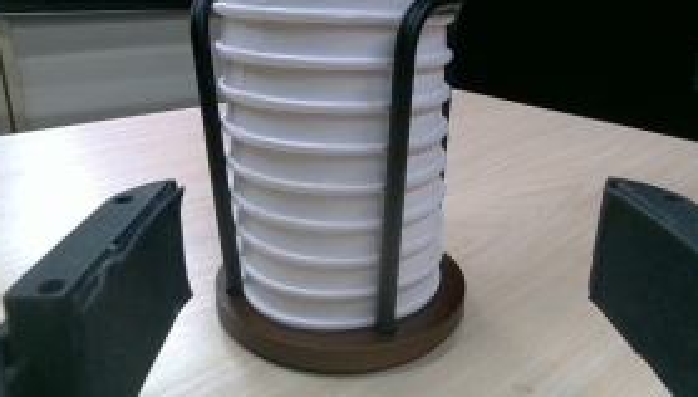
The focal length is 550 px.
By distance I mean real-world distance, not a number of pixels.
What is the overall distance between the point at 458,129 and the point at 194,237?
0.296 meters

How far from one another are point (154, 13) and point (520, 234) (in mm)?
1342

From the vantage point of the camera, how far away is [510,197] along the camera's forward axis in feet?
1.183

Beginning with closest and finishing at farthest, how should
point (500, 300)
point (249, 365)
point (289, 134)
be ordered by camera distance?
point (289, 134) < point (249, 365) < point (500, 300)

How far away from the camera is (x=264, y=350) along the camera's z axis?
201mm

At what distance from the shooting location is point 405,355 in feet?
0.659

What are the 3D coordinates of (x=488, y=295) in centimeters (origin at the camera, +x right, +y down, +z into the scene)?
(6.3, 4.4, 25.0)

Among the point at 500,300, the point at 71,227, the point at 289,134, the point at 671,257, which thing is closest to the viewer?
the point at 671,257

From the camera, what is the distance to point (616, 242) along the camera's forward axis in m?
0.091

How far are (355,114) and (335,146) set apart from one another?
12 mm

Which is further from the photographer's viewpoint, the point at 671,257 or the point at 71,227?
the point at 71,227

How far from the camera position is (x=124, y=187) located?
358 millimetres

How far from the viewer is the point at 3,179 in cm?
36.3

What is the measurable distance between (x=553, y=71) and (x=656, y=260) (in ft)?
2.701

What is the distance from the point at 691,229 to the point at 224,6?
14.7 cm

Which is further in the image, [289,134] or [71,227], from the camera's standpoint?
[71,227]

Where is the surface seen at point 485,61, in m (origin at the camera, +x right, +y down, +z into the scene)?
(0.239, -0.240, 0.950)

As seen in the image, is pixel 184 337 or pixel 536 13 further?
pixel 536 13

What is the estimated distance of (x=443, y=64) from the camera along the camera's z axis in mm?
189

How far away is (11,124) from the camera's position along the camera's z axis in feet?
4.201

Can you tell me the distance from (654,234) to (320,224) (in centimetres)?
11.8

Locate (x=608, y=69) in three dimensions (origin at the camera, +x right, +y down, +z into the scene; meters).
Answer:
(0.359, -0.179, 0.751)

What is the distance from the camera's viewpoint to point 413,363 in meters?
0.206
